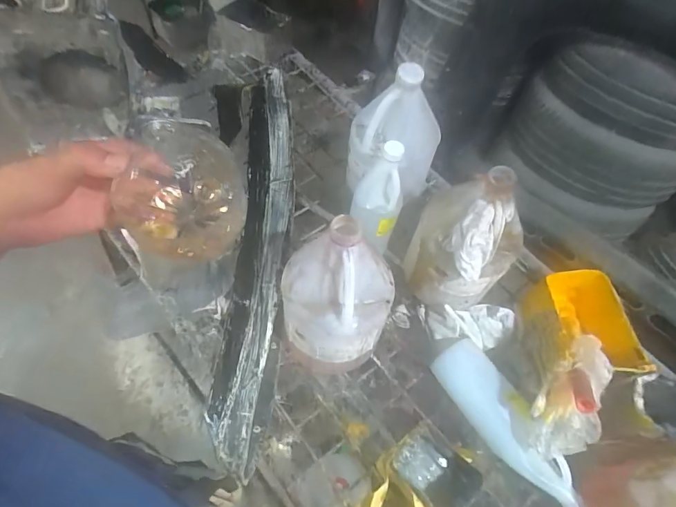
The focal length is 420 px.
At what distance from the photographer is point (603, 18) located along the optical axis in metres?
1.169

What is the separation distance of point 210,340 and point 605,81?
1.375 metres

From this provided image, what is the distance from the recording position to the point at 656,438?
540mm

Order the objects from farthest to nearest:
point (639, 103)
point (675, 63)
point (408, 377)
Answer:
point (639, 103) → point (675, 63) → point (408, 377)

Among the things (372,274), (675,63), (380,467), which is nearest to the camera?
(372,274)

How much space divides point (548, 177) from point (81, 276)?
1.831m

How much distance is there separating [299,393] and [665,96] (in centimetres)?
132.8

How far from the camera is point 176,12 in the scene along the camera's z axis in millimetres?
2259

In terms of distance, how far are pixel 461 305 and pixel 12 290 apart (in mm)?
1569

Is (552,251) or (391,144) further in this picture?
(552,251)

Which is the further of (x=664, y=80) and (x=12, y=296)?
(x=12, y=296)

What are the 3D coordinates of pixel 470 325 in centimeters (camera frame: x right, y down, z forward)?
(22.1, 12.1, 69.3)

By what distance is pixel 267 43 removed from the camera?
0.971 meters

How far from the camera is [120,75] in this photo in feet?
2.092

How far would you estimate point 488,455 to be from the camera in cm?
61.5

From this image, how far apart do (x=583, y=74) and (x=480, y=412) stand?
119.4cm

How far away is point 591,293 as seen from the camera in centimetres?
66.8

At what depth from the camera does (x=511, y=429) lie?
578 mm

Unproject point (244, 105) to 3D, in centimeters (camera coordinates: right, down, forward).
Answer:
(-20.4, -32.4, 90.7)

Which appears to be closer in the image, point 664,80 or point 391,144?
point 391,144

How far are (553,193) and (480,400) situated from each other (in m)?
1.347

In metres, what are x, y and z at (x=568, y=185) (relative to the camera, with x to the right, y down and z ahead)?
(0.903, -0.267, 1.627)

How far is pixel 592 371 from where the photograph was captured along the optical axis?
1.711 ft
